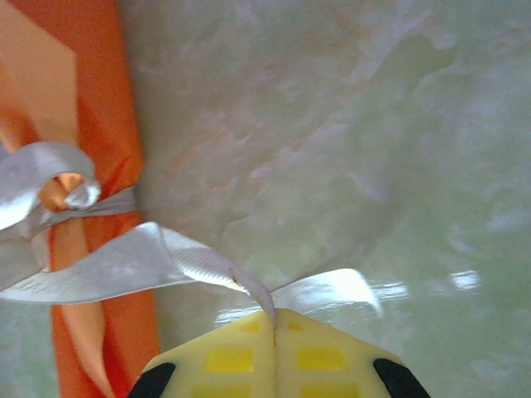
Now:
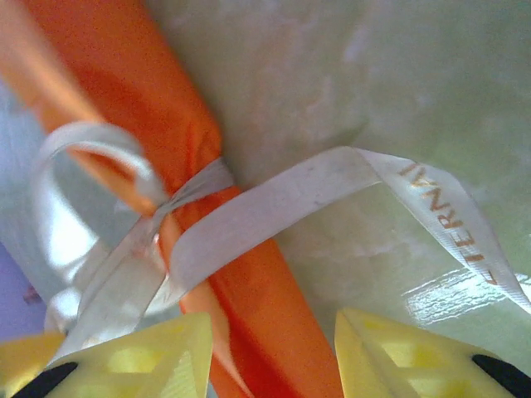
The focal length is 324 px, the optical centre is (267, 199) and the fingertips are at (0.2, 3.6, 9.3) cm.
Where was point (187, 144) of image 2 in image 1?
[116, 171]
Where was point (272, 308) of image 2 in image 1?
[132, 314]
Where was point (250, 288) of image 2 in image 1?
[123, 300]
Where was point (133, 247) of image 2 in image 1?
[24, 233]
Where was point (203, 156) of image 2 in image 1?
[123, 182]
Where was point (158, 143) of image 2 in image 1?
[96, 163]
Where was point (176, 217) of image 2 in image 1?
[84, 224]
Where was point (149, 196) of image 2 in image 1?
[73, 200]
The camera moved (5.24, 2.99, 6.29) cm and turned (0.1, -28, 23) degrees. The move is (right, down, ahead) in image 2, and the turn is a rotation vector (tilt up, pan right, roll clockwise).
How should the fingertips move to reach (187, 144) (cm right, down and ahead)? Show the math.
Same point in image 1: (116, 171)
Lens distortion: small
Corrected for the turn = (116, 171) rotated by (-0.1, 28, -23) degrees = (281, 200)
Disparity in x = 281 - 187 = 94 px
Pixels from centre = 281 - 267 = 14 px
Depth = (focal length × move right - pixels from centre × move ahead) / disparity = (324 × 5.24 - 14 × 6.29) / 94 = (1697.76 - 88.06) / 94 = 1609.7 / 94 = 17.1 cm
Right of the camera = (x - centre x) × depth / focal length = (187 - 267) × 17.1 / 324 = -4.2 cm
Down from the camera = (y - centre y) × depth / focal length = (144 - 199) × 17.1 / 324 = -2.9 cm
Offset = (right, down, depth) - fingertips = (-4.2, -2.9, 17.1) - (0.2, 3.6, 9.3) = (-4.4, -6.5, 7.8) cm
If I closed now, would that point be between the fingertips? no
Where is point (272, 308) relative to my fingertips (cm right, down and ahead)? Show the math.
Same point in image 1: (132, 314)
Lens distortion: small
Corrected for the turn = (132, 314) rotated by (-0.1, 28, -23) degrees = (346, 321)
Disparity in x = 346 - 272 = 74 px
Pixels from centre = 346 - 267 = 79 px
Depth = (focal length × move right - pixels from centre × move ahead) / disparity = (324 × 5.24 - 79 × 6.29) / 74 = (1697.76 - 496.91) / 74 = 1200.85 / 74 = 16.2 cm
Right of the camera = (x - centre x) × depth / focal length = (272 - 267) × 16.2 / 324 = 0.2 cm
Down from the camera = (y - centre y) × depth / focal length = (308 - 199) × 16.2 / 324 = 5.5 cm
Offset = (right, down, depth) - fingertips = (0.2, 5.5, 16.2) - (0.2, 3.6, 9.3) = (0.0, 1.9, 6.9) cm
If I closed now, would that point be between the fingertips? no
